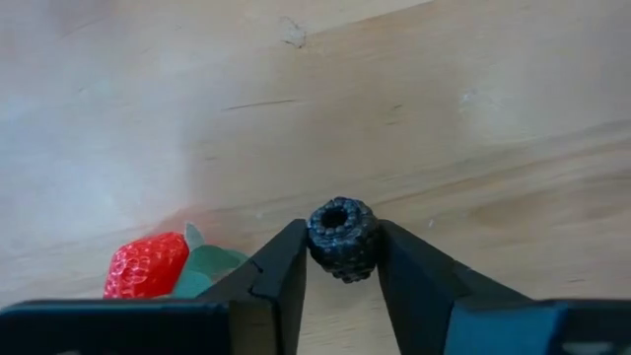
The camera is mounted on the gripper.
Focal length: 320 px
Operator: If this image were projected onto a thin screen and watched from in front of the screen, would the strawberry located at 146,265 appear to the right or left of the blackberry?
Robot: left
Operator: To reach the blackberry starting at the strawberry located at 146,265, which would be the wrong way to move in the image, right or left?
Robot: left
